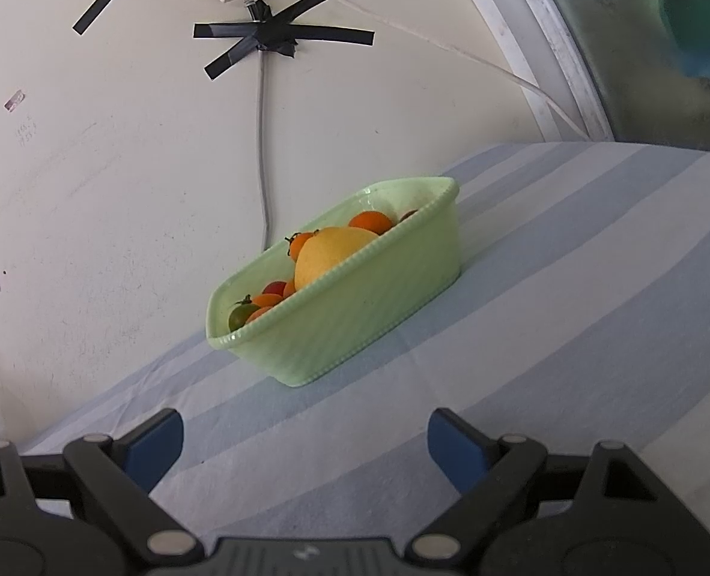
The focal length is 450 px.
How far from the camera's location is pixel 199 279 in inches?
20.39

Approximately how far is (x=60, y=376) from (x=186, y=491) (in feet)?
1.45

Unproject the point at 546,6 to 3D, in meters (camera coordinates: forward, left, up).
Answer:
(0.409, -0.228, 0.323)

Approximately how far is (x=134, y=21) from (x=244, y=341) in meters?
0.43

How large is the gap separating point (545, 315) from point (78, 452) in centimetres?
18.4

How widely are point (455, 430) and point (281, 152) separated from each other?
0.44m

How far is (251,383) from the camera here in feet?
0.96

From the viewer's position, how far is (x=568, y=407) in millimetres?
141

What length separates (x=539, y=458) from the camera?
0.08 meters

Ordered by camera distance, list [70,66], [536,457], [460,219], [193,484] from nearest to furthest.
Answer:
[536,457]
[193,484]
[460,219]
[70,66]

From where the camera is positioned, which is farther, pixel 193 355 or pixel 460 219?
pixel 193 355

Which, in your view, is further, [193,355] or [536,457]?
[193,355]

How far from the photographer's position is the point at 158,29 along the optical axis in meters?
0.42

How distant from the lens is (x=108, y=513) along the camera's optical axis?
57 millimetres

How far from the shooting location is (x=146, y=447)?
0.317 feet

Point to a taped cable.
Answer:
[260,122]

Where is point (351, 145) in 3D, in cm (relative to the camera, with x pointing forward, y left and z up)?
(50.2, 0.2, 16.5)

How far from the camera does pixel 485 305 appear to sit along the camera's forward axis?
0.22 m
